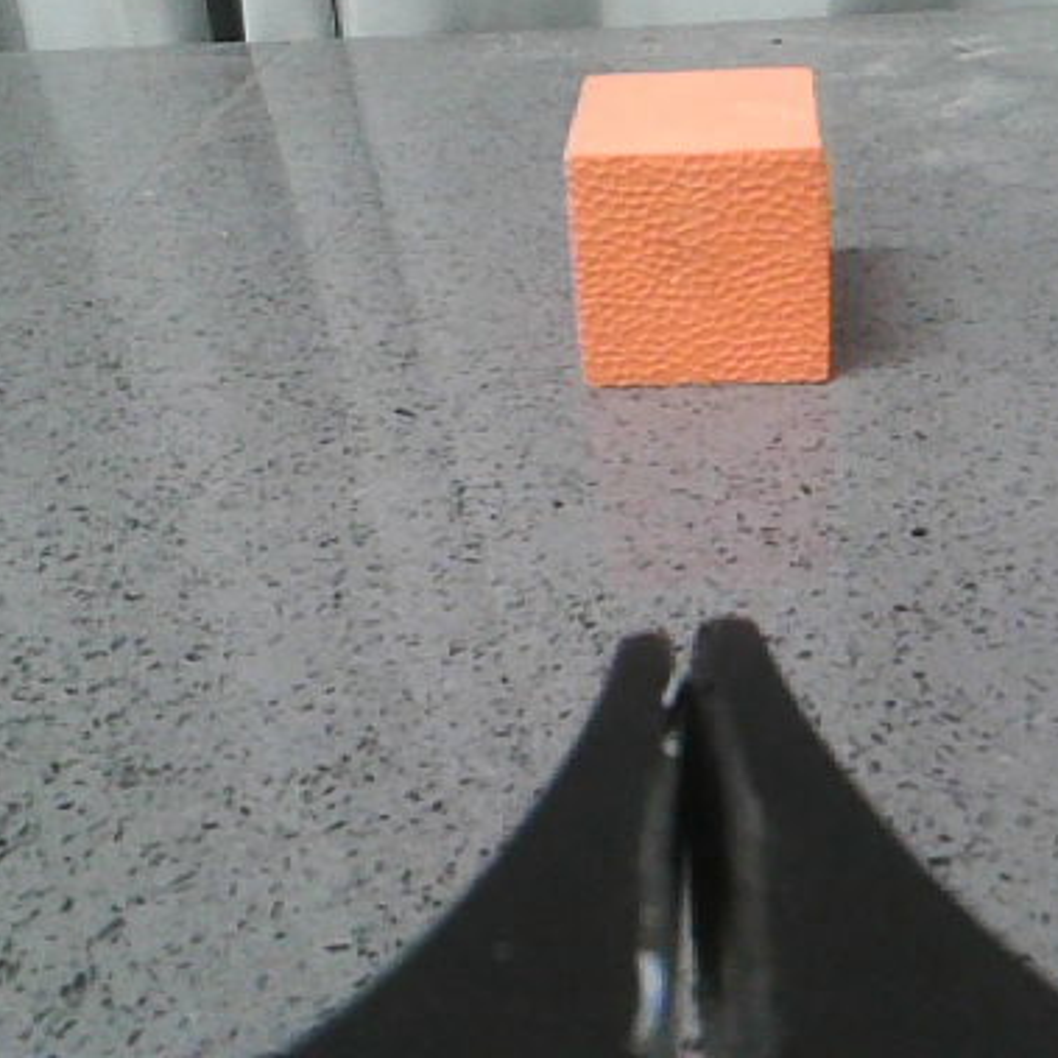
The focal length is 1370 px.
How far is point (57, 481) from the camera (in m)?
0.306
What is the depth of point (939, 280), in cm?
37.9
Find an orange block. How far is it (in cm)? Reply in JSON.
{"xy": [696, 166], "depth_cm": 30.5}
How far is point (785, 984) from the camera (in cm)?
6.6
